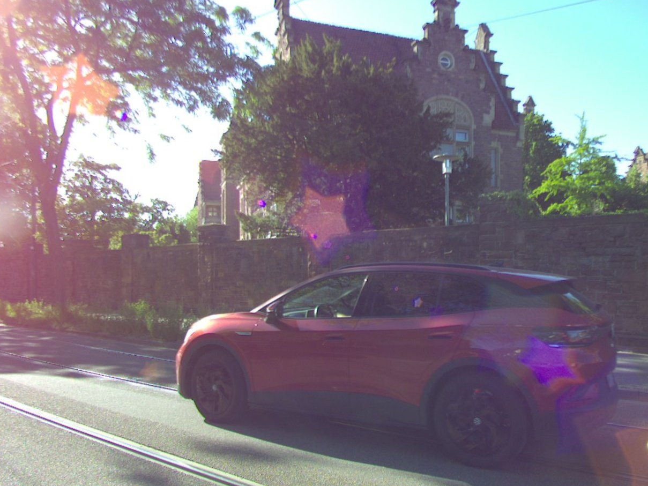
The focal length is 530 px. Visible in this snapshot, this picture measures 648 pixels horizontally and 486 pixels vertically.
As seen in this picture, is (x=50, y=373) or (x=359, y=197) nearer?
(x=50, y=373)

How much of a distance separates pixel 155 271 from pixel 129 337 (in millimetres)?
6362

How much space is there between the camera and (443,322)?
14.0ft

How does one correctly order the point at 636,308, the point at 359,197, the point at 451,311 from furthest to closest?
1. the point at 359,197
2. the point at 451,311
3. the point at 636,308

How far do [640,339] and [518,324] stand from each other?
0.83 metres

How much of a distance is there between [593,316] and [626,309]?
0.23m

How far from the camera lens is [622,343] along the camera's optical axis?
138 inches

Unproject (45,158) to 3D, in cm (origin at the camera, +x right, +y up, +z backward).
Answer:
(-774, 228, -1576)

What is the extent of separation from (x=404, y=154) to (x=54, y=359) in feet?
35.8

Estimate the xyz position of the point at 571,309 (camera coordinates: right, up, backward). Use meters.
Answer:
(1.84, -0.48, -3.84)

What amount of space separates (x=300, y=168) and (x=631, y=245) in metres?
12.0

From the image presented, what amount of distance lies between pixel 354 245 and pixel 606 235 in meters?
5.69

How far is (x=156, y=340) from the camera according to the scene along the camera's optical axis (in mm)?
11887

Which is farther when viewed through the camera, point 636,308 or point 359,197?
point 359,197

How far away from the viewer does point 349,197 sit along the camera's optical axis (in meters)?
22.0

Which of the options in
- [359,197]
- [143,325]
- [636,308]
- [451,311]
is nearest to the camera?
[636,308]

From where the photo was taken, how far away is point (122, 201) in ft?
156

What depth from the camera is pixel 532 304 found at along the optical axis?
13.2ft

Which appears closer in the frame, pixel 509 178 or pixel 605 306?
pixel 605 306

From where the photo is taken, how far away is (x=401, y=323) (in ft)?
14.6

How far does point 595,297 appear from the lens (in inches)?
150

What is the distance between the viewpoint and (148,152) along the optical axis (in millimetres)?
20515

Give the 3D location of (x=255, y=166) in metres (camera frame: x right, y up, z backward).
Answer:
(-2.47, 2.75, -20.12)
